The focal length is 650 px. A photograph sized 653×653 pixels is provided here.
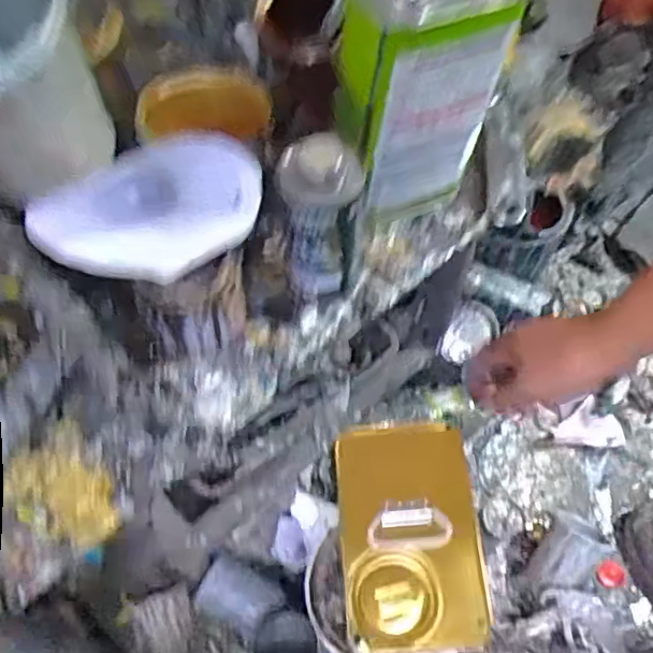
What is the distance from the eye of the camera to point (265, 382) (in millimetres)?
455

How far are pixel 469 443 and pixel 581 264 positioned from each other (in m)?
0.396

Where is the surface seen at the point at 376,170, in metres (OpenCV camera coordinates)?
(0.034, -0.106, 0.442)

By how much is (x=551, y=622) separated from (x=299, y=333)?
594 millimetres

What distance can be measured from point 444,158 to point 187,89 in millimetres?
192

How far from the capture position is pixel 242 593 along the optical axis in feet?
2.739

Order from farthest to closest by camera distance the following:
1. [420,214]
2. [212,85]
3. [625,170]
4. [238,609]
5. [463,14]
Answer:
[625,170]
[238,609]
[420,214]
[212,85]
[463,14]

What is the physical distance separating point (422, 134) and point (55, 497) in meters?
0.336

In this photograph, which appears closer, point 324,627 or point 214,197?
point 214,197

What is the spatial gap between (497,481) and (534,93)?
60.1cm

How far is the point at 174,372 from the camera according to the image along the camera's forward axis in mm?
458

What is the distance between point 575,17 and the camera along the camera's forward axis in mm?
860

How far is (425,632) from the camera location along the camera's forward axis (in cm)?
46.9

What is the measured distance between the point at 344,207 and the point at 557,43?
619mm

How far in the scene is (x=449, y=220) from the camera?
1.733 ft

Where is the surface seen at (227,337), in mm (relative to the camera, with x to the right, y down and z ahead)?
(-69, 8, 451)

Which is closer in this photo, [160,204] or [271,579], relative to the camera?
[160,204]

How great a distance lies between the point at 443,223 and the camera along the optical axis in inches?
20.79

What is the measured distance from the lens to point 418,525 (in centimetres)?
50.1

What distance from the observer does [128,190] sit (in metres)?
0.392

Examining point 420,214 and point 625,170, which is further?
point 625,170

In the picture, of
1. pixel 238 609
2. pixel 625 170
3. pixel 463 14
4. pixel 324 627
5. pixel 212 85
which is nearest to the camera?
pixel 463 14

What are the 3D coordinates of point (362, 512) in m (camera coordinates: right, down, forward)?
(0.028, 0.146, 0.512)
